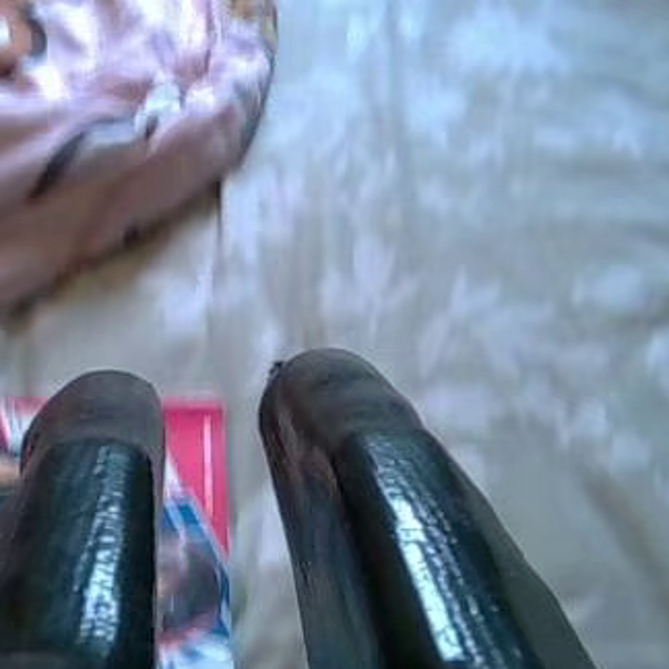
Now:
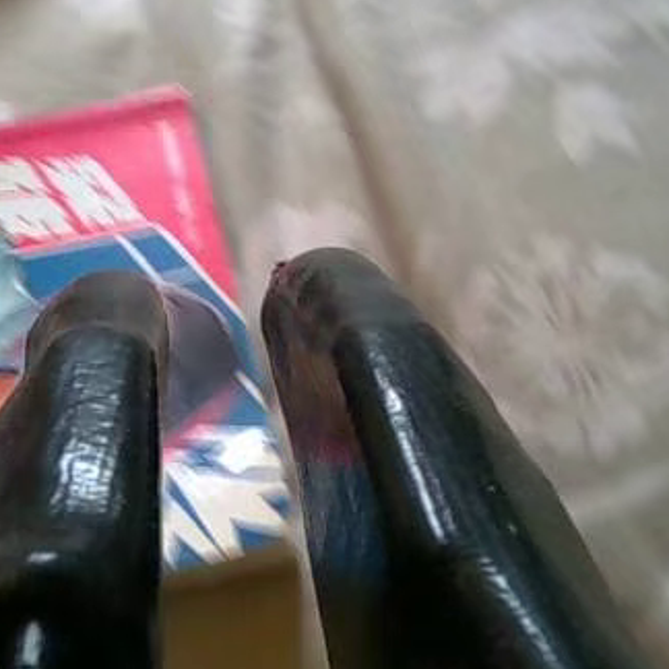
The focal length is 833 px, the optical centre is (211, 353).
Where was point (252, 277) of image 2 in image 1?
[241, 542]
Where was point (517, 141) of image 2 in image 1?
hidden
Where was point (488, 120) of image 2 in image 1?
hidden
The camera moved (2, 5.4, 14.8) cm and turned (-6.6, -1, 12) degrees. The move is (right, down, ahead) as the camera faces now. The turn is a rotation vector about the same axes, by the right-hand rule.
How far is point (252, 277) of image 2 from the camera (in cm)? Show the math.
Same point in image 1: (241, 542)
Lens distortion: small
Corrected for the turn = (241, 542) rotated by (6.6, 1, -12) degrees = (283, 432)
Parallax in y = 432 - 277 = 155 px
Pixels from centre = 432 - 353 = 79 px
Depth = (focal length * move down - pixels from centre * move ahead) / parallax = (833 * 5.4 - 79 * 14.8) / 155 = (4498.2 - 1169.2) / 155 = 3329 / 155 = 21.5 cm
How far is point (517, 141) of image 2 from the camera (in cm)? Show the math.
Same point in image 1: hidden, so can't triangulate
Depth by eye ≈ 24.0 cm
